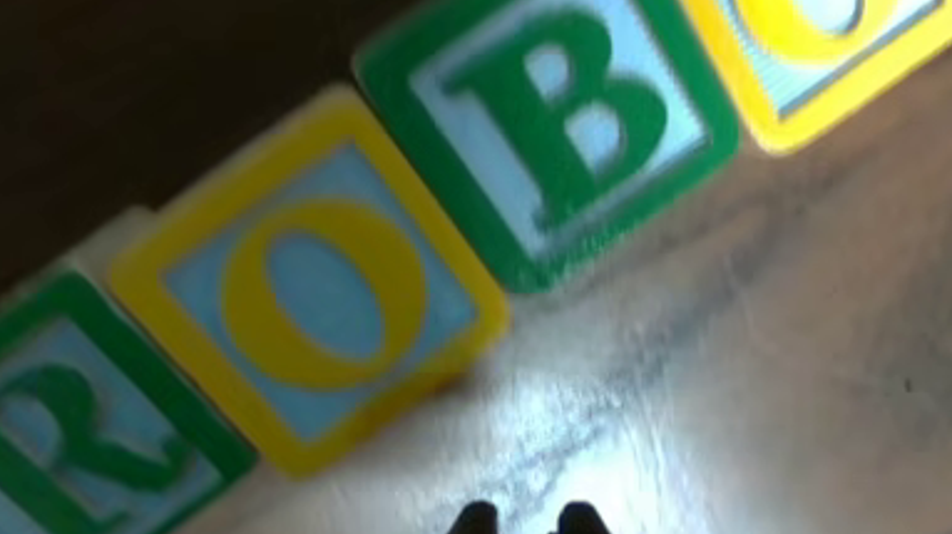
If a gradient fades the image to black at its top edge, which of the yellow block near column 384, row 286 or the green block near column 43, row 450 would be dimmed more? The yellow block
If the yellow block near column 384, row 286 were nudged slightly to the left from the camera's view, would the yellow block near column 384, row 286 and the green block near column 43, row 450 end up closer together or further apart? Closer together
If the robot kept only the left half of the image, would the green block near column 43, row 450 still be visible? Yes
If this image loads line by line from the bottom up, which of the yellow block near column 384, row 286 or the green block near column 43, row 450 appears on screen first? The green block
